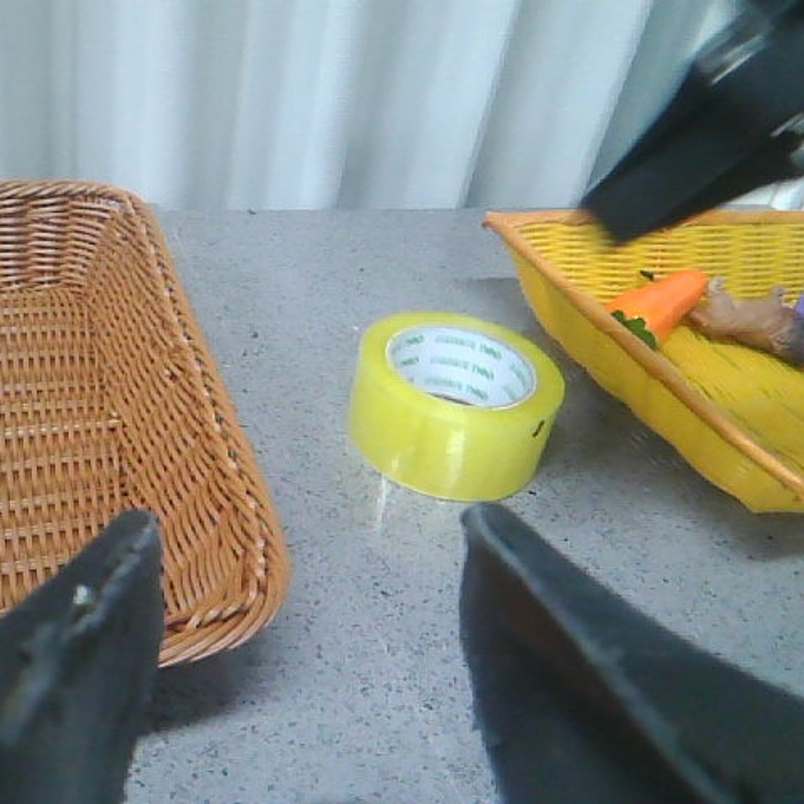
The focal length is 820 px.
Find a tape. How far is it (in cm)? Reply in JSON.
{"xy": [446, 422], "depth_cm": 40.1}
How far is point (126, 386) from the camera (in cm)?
40.6
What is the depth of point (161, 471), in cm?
35.4
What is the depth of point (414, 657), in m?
0.339
